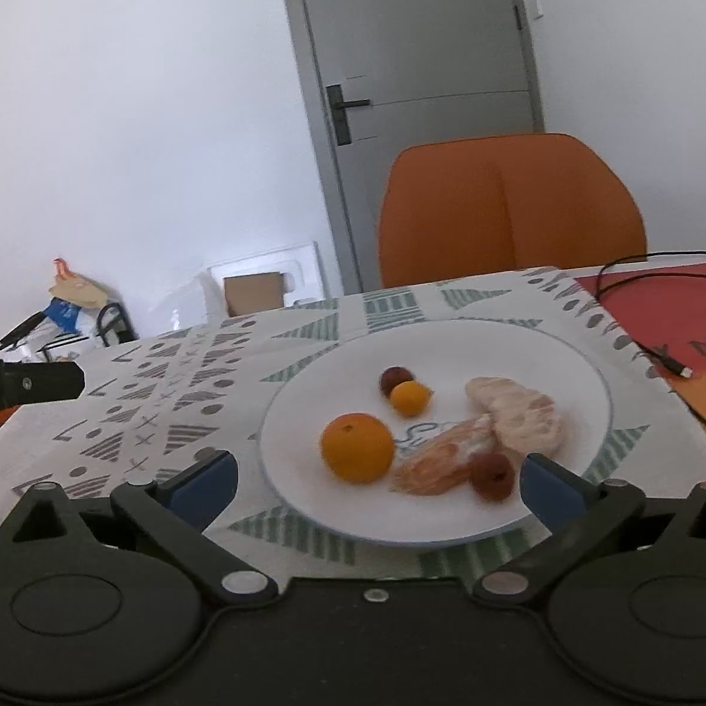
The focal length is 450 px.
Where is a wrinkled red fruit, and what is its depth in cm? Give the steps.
Position in the image: (493, 475)
Edges: (491, 450), (491, 502)
Size in pixels = 502 - 450 = 52 px
True size: about 2.7 cm
Depth = focal length * true size / size in pixels = 450 * 2.7 / 52 = 23.4 cm
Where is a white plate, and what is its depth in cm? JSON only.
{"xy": [304, 509], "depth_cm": 19.9}
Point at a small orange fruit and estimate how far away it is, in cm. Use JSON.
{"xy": [410, 398], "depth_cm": 29.3}
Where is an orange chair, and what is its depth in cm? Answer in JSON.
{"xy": [506, 206], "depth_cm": 74.2}
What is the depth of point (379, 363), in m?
0.330
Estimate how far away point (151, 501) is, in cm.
7.7
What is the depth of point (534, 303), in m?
0.424
